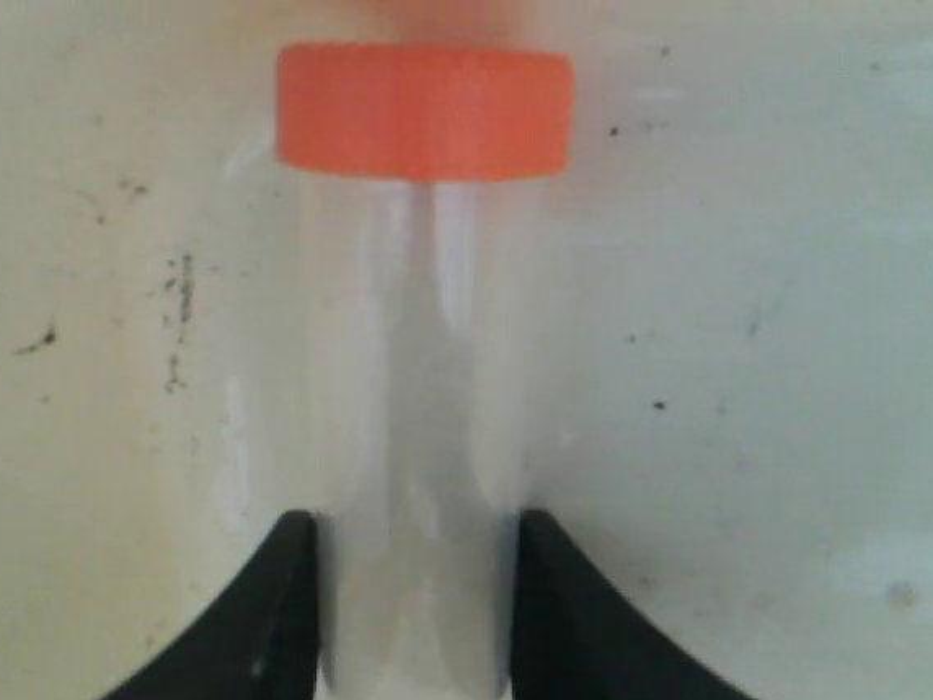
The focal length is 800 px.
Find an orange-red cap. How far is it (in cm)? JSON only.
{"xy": [421, 113], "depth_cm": 7.9}
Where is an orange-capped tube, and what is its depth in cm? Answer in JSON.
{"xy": [428, 146], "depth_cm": 7.9}
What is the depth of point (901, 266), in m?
0.09
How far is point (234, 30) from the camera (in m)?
0.10
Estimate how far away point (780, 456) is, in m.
0.10
